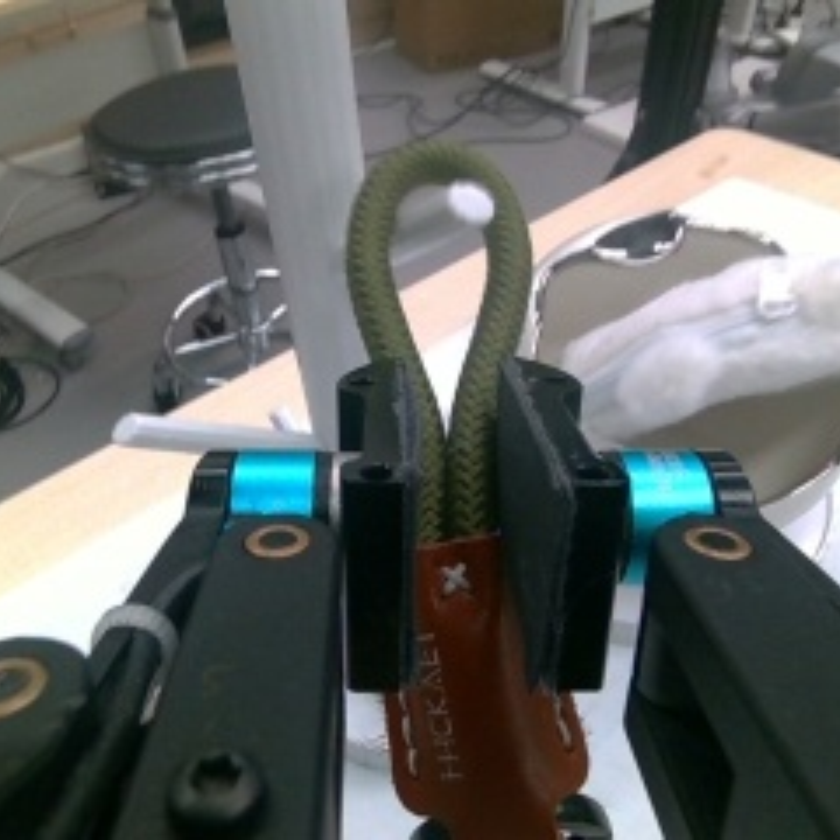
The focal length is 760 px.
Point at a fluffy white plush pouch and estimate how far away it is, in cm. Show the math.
Position in the image: (789, 323)
Edges: (725, 271), (762, 391)
Apparent span = √((762 - 725)² + (391 - 271)²) = 126 px
Physical span ≈ 3.6 cm
Depth = focal length × physical span / apparent span = 760 × 3.6 / 126 = 21.7 cm
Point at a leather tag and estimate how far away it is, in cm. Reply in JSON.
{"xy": [484, 733], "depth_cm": 8.7}
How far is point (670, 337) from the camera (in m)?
0.212
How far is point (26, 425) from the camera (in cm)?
134.0
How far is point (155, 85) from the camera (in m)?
1.074
